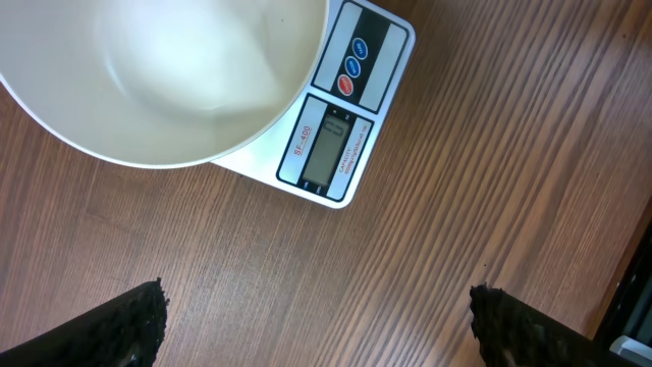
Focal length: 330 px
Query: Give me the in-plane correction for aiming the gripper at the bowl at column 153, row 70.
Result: left 12.1 centimeters; up 4.3 centimeters
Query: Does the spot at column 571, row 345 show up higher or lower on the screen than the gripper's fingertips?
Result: lower
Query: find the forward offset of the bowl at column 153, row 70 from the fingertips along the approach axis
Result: around 17.0 centimeters
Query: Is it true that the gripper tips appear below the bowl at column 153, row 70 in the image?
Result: yes
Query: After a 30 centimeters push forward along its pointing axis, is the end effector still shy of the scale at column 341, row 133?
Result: no
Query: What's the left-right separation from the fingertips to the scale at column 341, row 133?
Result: right 1.1 centimeters
